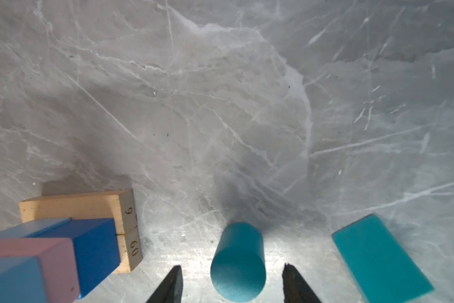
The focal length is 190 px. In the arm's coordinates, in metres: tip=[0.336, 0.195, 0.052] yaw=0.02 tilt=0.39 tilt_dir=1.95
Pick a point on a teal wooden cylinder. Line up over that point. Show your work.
Teal wooden cylinder: at (237, 264)
Where the gripper would land: (233, 266)
Error right in the image ≈ 0.002 m
Error up in the image ≈ 0.001 m
Image right, in the arm's axes = (cos(yaw), sin(yaw)) = (cos(0.02), sin(0.02)) = (1.000, 0.020)
Image up, in the arm's axes = (-sin(yaw), cos(yaw)) = (-0.020, 1.000)
Move = error right · image right + error up · image up = 0.002 · (1.000, 0.020) + 0.001 · (-0.020, 1.000) = (0.002, 0.001) m
Target = tip + move = (0.336, 0.195) + (0.002, 0.001) = (0.338, 0.196) m
Distance to move = √(0.002² + 0.001²) = 0.002 m
Lined up before moving (within 0.02 m)? 0.002 < 0.02, so yes
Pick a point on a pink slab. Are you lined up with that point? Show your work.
Pink slab: at (53, 260)
Where the gripper would land: (233, 266)
Error right in the image ≈ -0.077 m
Error up in the image ≈ 0.012 m
Image right, in the arm's axes = (cos(yaw), sin(yaw)) = (cos(0.02), sin(0.02)) = (1.000, 0.020)
Image up, in the arm's axes = (-sin(yaw), cos(yaw)) = (-0.020, 1.000)
Move = error right · image right + error up · image up = -0.077 · (1.000, 0.020) + 0.012 · (-0.020, 1.000) = (-0.077, 0.010) m
Target = tip + move = (0.336, 0.195) + (-0.077, 0.010) = (0.259, 0.205) m
Distance to move = √((-0.077)² + 0.010²) = 0.078 m
Lined up (within 0.02 m)? 0.078 ≥ 0.02, so no
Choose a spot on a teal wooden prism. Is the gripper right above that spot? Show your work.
Teal wooden prism: at (382, 264)
Where the gripper would land: (233, 266)
Error right in the image ≈ 0.081 m
Error up in the image ≈ -0.002 m
Image right, in the arm's axes = (cos(yaw), sin(yaw)) = (cos(0.02), sin(0.02)) = (1.000, 0.020)
Image up, in the arm's axes = (-sin(yaw), cos(yaw)) = (-0.020, 1.000)
Move = error right · image right + error up · image up = 0.081 · (1.000, 0.020) + (-0.002) · (-0.020, 1.000) = (0.081, 0.000) m
Target = tip + move = (0.336, 0.195) + (0.081, 0.000) = (0.417, 0.195) m
Distance to move = √(0.081² + 0.000²) = 0.081 m
Lined up (within 0.02 m)? 0.081 ≥ 0.02, so no
